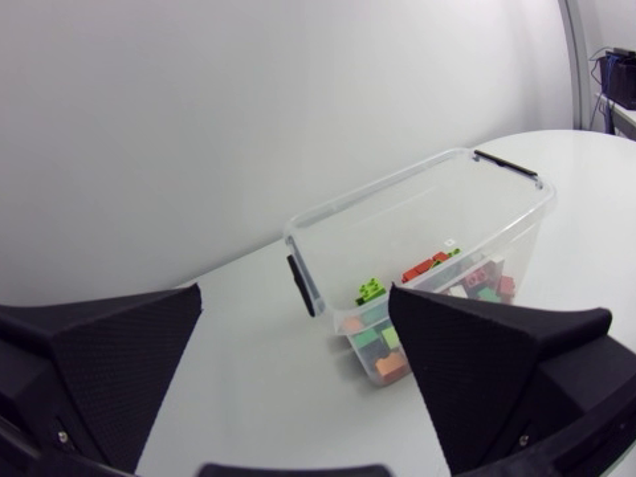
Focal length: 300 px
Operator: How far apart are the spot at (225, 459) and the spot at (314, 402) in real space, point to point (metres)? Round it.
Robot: 0.14 m
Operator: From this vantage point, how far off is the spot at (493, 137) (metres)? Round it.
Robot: 0.82 m
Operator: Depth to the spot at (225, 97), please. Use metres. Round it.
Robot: 0.52 m
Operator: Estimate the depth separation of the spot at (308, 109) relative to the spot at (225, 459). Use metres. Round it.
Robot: 0.30 m
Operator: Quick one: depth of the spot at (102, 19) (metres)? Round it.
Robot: 0.34 m
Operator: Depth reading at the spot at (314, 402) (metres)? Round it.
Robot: 0.34 m
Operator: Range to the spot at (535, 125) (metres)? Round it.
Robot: 0.88 m
